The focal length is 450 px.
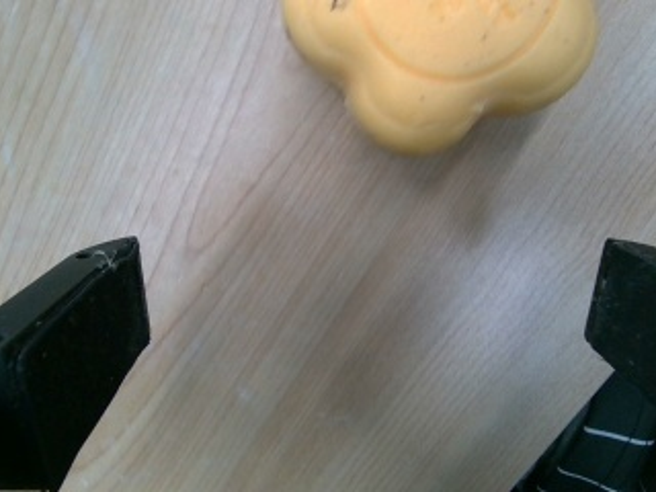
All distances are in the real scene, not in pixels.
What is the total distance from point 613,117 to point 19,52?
0.163 m

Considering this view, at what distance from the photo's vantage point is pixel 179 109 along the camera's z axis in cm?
12.3

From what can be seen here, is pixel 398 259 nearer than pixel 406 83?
No

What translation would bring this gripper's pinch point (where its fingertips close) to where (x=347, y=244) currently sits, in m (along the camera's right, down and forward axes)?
(-0.002, -0.002, 0.018)

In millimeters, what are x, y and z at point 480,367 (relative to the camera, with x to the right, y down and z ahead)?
(47, 37, 137)

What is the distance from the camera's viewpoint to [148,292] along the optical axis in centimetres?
13.6

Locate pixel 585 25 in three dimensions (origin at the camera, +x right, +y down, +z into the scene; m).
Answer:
(0.050, -0.043, 0.087)

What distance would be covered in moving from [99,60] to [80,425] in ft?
0.321

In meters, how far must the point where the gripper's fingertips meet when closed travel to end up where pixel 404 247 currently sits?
0.023

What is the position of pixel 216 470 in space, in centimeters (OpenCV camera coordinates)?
(-3.8, 7.6, 15.0)

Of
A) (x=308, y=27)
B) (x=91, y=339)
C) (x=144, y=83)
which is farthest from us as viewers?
(x=144, y=83)

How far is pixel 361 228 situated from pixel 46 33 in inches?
4.02

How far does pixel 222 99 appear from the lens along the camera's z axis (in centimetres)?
12.2

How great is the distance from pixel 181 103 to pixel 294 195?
0.132 feet

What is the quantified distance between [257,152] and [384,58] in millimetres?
49

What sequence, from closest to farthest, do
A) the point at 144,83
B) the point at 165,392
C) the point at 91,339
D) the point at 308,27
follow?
the point at 91,339 < the point at 308,27 < the point at 144,83 < the point at 165,392

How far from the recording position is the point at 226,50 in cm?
11.9

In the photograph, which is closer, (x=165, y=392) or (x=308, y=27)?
(x=308, y=27)

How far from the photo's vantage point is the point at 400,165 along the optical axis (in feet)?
0.407

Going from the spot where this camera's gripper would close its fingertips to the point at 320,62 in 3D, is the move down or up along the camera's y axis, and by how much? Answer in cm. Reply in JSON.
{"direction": "up", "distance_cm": 4.1}

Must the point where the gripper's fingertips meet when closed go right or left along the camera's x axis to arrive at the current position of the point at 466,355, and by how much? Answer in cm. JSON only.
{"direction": "right", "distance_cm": 3.4}

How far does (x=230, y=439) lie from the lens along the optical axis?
0.481ft

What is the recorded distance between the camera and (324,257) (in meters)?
0.131

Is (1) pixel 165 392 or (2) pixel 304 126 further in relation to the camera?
(1) pixel 165 392

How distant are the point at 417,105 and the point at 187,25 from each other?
0.069 meters

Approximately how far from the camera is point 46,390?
2.35 inches

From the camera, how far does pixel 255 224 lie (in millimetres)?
129
